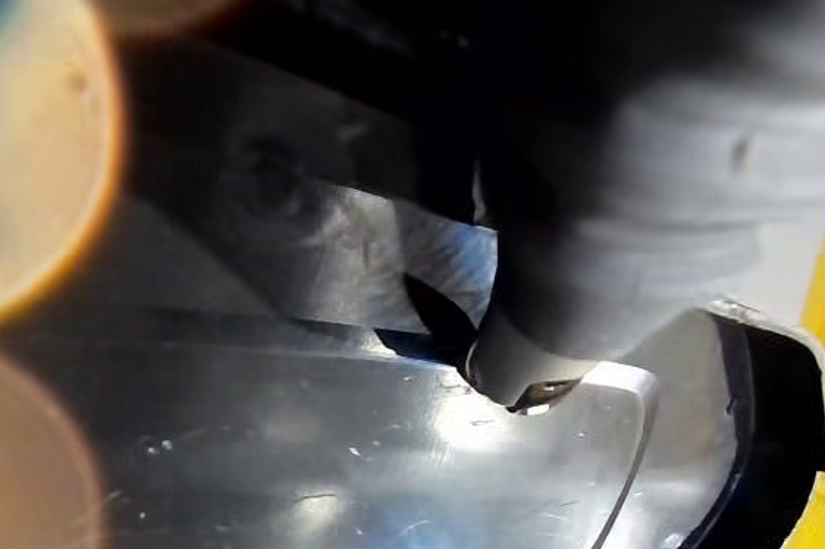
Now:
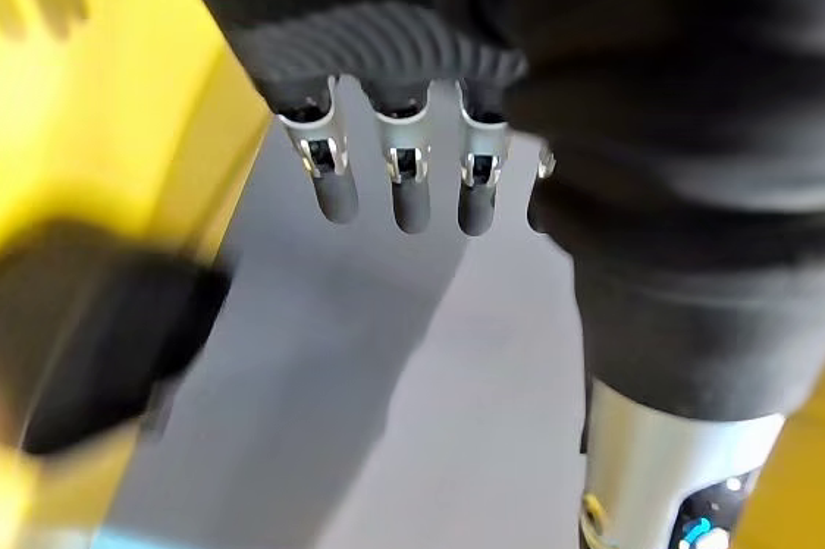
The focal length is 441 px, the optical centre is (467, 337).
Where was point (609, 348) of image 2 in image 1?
on the gripper
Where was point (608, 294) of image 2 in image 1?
on the gripper
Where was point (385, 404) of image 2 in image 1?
hidden
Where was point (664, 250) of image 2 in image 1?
on the gripper
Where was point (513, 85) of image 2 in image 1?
on the gripper
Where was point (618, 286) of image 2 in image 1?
on the gripper
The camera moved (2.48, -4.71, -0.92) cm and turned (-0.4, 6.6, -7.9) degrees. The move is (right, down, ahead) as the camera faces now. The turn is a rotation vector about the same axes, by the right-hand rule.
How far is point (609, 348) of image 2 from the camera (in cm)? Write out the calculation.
Match in image 1: it moves with the camera, so can't triangulate
Estimated depth ≈ 8.2 cm
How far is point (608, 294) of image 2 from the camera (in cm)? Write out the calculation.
Match in image 1: it moves with the camera, so can't triangulate
Estimated depth ≈ 7.3 cm
